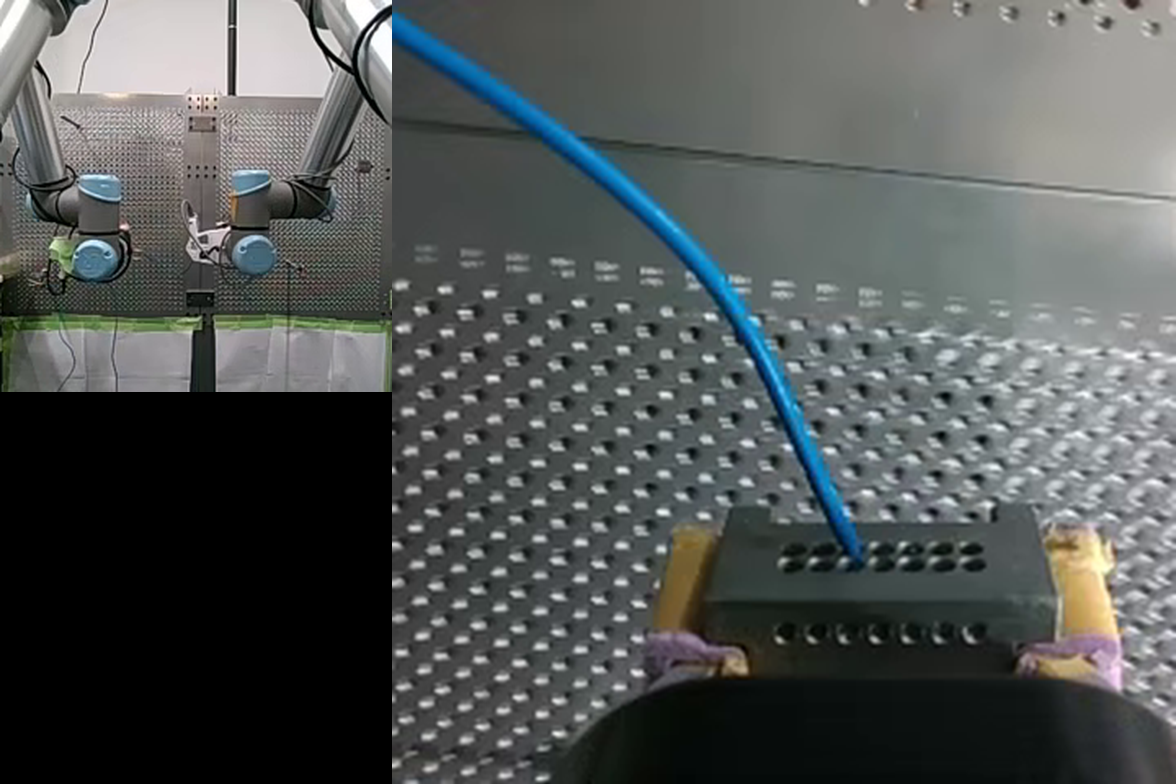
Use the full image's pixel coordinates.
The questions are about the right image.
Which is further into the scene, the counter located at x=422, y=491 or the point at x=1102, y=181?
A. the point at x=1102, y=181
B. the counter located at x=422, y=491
B.
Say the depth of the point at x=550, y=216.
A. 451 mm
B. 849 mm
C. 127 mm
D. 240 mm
A.
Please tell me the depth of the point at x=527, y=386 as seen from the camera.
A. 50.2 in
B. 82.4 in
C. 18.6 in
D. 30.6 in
C.
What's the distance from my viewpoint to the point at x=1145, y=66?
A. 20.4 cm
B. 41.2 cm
B.
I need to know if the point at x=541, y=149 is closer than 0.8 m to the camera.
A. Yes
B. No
A.
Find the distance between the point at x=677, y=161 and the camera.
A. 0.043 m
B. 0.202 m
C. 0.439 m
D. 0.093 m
C.
